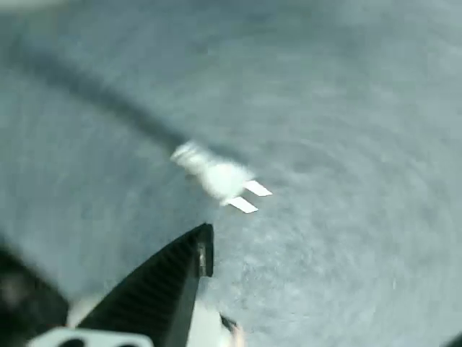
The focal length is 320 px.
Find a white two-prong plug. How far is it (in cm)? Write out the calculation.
Pixel: (225, 178)
Edge pixels: (206, 191), (232, 161)
Size in pixels = √((232 - 206)² + (191 - 161)²) = 40 px
Physical size ≈ 2.3 cm
Depth = focal length · physical size / size in pixels = 320 · 2.3 / 40 = 18.4 cm
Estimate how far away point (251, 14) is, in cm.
16.0
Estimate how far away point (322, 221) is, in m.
0.195
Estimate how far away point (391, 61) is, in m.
0.168
